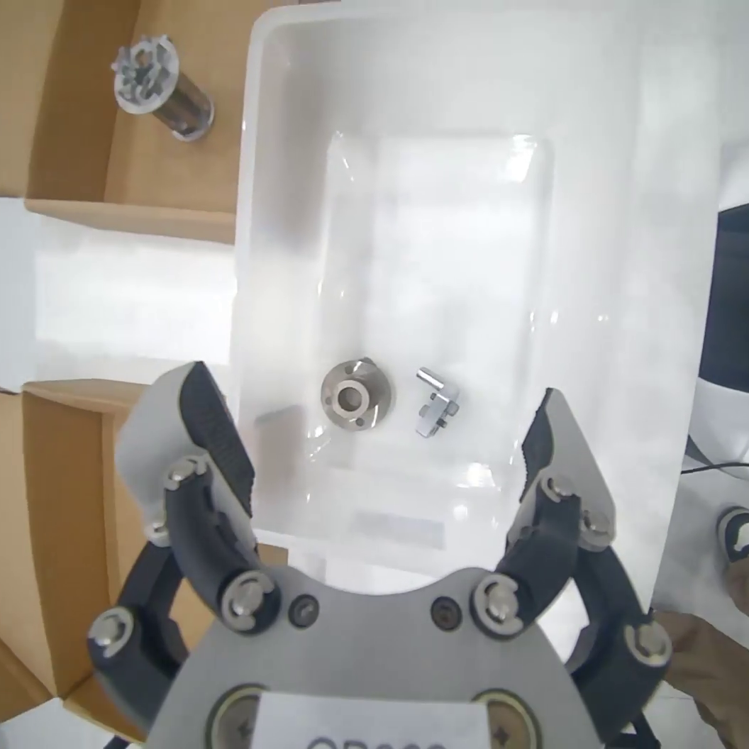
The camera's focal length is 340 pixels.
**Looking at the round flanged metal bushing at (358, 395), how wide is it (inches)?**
Maybe 2.2 inches.

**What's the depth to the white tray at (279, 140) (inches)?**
Around 7.9 inches.

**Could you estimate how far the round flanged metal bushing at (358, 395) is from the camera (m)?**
Estimated at 0.256 metres.

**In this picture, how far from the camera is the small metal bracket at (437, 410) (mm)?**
Close to 249 millimetres.

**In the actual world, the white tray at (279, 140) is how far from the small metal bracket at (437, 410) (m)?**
approx 0.205 metres

